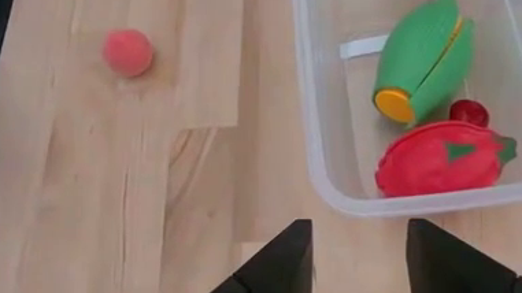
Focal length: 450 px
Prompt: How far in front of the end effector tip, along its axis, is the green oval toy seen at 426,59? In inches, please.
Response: 6.1

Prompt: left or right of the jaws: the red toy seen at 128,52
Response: left

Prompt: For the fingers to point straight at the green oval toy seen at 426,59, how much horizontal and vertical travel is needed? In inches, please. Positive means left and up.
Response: -1.8, 0.9

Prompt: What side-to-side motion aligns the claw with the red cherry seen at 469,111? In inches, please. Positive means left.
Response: -2.9

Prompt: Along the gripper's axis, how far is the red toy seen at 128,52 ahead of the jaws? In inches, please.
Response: 8.5

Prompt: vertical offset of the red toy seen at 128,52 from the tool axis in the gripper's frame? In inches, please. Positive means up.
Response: 0.7

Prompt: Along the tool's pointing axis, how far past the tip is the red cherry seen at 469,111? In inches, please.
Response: 6.2

